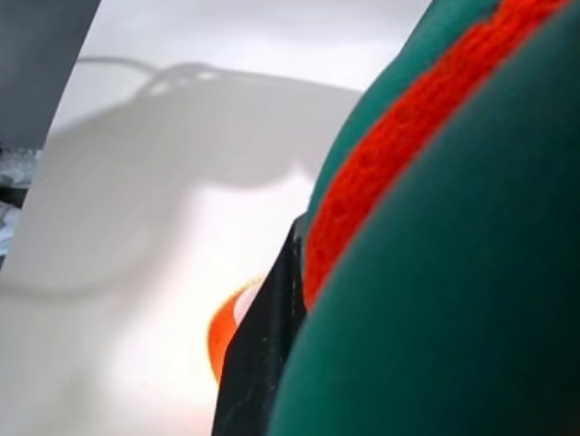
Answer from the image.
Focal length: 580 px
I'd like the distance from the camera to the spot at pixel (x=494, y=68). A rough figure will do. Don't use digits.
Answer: five centimetres
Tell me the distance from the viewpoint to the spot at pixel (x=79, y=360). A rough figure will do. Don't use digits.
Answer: twenty-three centimetres
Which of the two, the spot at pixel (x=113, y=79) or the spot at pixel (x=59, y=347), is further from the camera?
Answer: the spot at pixel (x=113, y=79)
